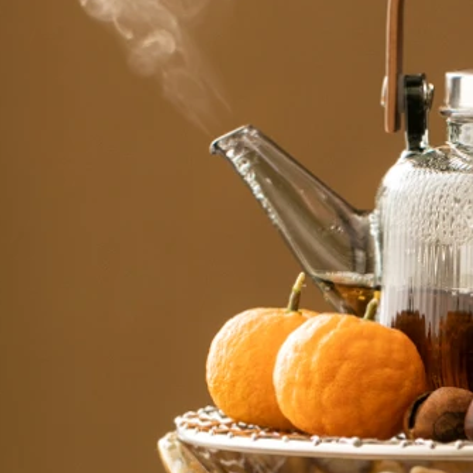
How far from the camera would you say the orange tangerine near (253, 362) is (millimetres)? Spell it out. Nine hundred eighty-three millimetres
longest dimension the orange tangerine near (253, 362)
I need it in millimetres. Spell it out. Fifty-three millimetres
